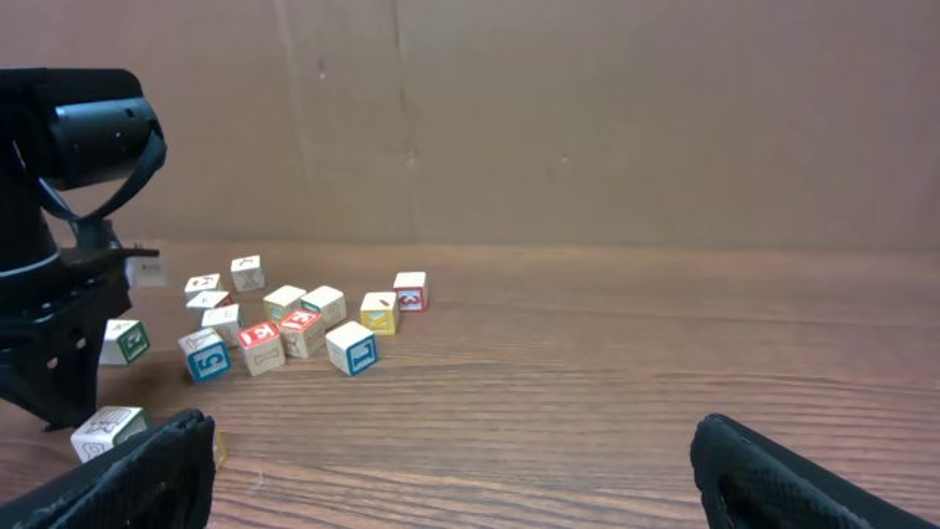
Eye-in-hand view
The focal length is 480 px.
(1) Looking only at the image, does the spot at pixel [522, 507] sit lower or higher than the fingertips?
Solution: Lower
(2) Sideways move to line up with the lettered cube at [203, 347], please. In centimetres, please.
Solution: Left by 22.3 cm
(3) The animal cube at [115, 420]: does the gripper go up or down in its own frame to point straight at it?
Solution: Down
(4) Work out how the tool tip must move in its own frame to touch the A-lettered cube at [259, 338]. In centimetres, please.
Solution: Left by 17.8 cm, down by 15.5 cm, forward by 26.8 cm
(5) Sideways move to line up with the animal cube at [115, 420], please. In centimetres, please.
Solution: Left by 24.1 cm
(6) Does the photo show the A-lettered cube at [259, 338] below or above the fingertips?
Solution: Above
